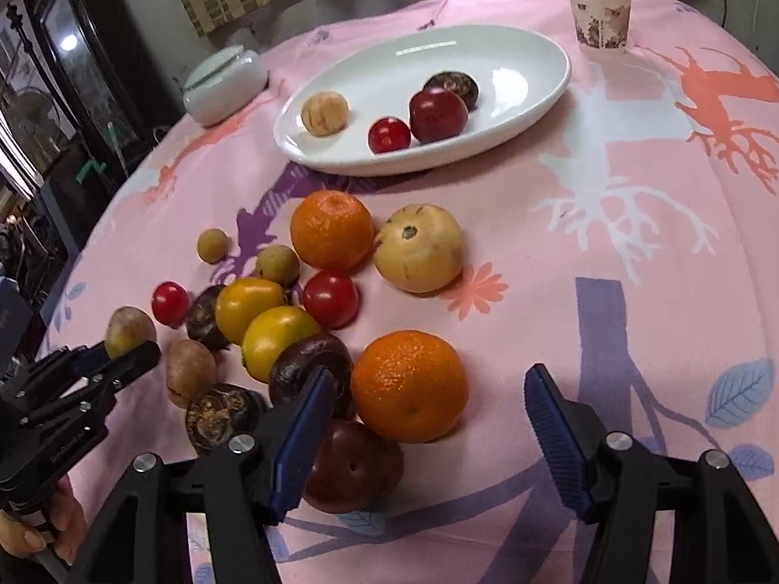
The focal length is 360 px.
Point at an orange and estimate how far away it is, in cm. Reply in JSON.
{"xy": [409, 387], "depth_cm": 12.1}
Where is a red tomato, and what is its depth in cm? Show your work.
Position in the image: (331, 297)
Edges: (311, 278), (352, 319)
Size in pixels = sqrt((352 - 311)^2 + (319 - 278)^2) = 58 px
True size: about 3.0 cm
Distance from the camera = focal length * true size / size in pixels = 360 * 3.0 / 58 = 18.6 cm
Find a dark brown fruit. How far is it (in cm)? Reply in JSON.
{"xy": [357, 466], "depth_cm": 11.5}
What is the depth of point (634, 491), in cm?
5.7
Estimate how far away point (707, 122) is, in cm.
19.2
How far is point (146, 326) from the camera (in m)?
0.173
